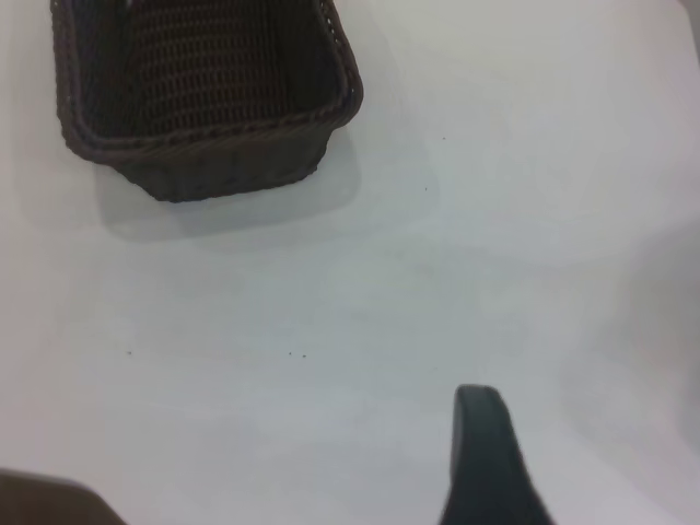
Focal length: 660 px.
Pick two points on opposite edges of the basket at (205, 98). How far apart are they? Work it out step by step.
Physical size ≈ 19.1 cm
Edge pixels: (57, 101), (361, 101)
Apparent size = 361 − 57 = 304 px
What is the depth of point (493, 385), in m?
0.46
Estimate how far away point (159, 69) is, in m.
0.55
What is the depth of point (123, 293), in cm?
47.2
